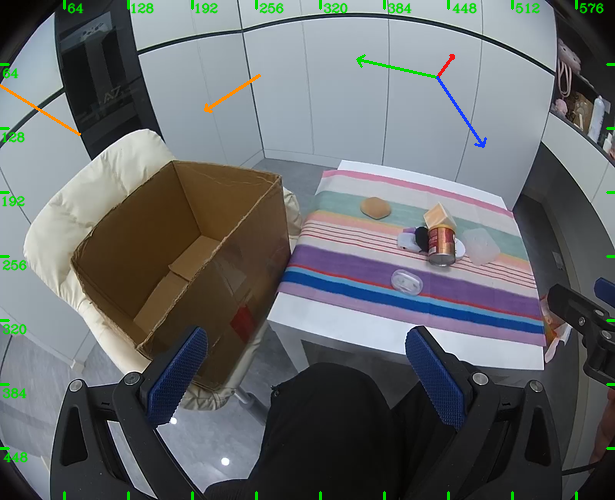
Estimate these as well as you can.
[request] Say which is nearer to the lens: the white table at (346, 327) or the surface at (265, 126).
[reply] white table at (346, 327)
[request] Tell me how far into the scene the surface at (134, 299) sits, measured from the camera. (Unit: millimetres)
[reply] 406
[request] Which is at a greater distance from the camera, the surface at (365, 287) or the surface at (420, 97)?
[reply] surface at (420, 97)
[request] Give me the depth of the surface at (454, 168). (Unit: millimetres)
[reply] 1085
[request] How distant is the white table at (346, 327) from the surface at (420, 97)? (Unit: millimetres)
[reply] 1206
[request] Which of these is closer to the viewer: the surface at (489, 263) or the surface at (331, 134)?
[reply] surface at (489, 263)
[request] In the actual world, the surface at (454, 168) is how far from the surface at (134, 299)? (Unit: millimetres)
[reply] 1527
